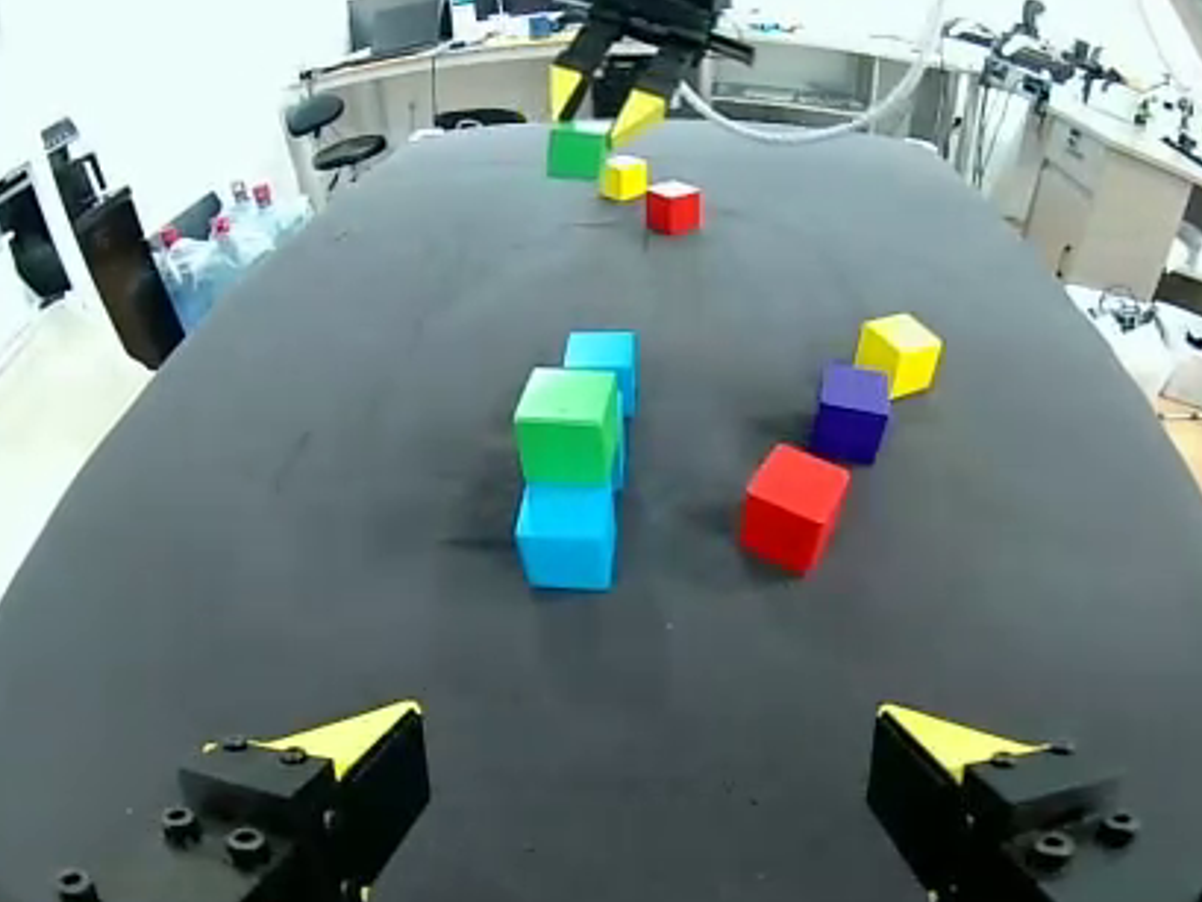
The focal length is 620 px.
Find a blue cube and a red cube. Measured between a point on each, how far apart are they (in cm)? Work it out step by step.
Blue cube: at (568, 521), depth ≈ 20.5 cm
Red cube: at (797, 492), depth ≈ 21.4 cm
Difference across the image ≈ 8.0 cm
Depth difference = 21.4 - 20.5 = 0.9 cm
Total distance = sqrt(difference across the image^2 + depth difference^2) = sqrt(8.0^2 + 0.9^2) = 8.1 cm
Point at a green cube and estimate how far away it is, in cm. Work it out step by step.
Location: (568, 418)
Opposite edges: (568, 371), (568, 483)
Span in pixels = 483 - 371 = 112 px
Real span ≈ 3.8 cm
Depth = focal length * real span / span in pixels = 620 * 3.8 / 112 = 21.0 cm
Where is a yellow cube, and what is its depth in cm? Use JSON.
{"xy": [894, 345], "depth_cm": 27.8}
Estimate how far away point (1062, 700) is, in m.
0.181
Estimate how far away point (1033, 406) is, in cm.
29.6
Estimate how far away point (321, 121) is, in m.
1.987
